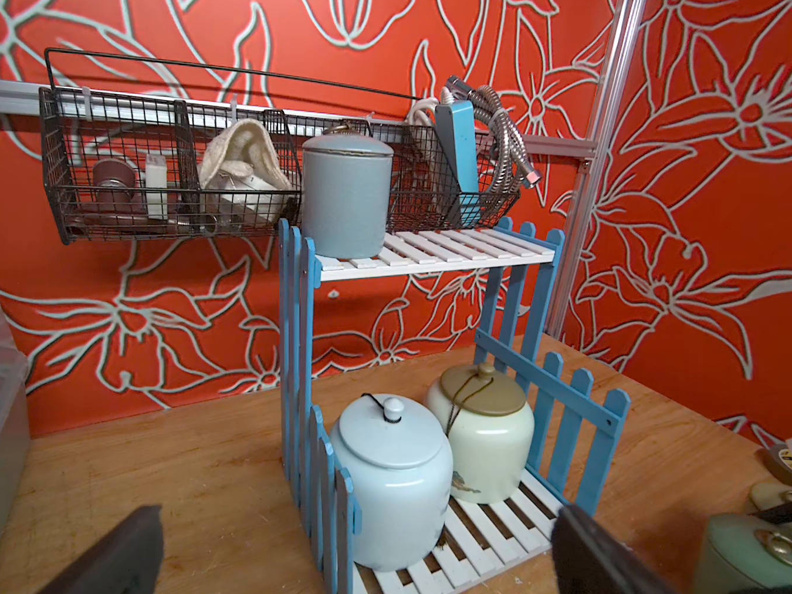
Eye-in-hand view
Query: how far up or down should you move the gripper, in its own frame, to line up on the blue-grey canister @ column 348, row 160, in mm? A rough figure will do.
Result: up: 39 mm
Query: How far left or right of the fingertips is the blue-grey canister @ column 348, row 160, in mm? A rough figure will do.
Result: left: 3 mm
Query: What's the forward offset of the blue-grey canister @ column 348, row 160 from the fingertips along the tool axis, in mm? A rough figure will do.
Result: roughly 260 mm
